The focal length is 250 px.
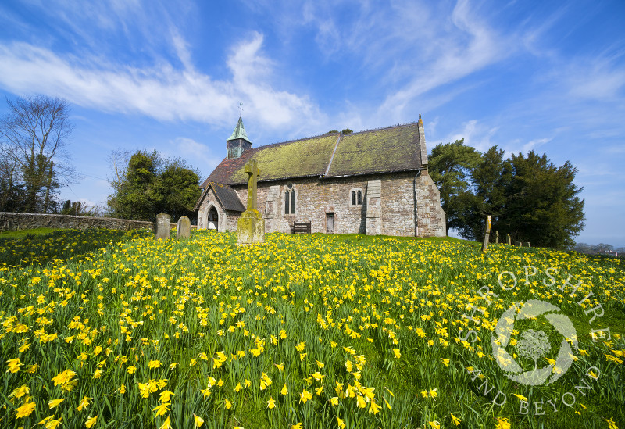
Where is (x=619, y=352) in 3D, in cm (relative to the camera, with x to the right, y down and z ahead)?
(265, 119, 213)

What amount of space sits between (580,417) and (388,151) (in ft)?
72.9

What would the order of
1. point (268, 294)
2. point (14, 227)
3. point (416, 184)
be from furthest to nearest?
point (416, 184) > point (14, 227) > point (268, 294)

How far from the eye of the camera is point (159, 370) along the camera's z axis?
2049mm

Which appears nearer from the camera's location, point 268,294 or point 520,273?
point 268,294

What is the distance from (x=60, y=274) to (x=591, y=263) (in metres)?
13.0

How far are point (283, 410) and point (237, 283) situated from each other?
285cm

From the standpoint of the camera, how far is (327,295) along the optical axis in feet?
13.8

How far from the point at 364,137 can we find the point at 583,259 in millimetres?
20181

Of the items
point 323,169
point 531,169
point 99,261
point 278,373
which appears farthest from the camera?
point 531,169

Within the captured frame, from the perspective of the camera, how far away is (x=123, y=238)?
10.0 metres

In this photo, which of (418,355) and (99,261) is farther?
(99,261)

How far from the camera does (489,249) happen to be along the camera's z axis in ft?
36.6

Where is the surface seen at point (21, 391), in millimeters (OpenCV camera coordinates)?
(-1581, 963, 1344)

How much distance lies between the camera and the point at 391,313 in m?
3.67

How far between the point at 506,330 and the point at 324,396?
7.78 ft

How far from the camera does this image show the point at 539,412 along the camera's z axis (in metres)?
1.93

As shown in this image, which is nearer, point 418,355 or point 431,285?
point 418,355

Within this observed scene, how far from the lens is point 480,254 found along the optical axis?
9195 millimetres

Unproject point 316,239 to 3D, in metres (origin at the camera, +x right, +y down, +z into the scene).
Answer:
(0.25, 1.43, 14.15)

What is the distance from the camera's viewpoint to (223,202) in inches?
906

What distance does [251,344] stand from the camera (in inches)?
98.5

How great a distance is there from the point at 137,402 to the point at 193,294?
1920 millimetres
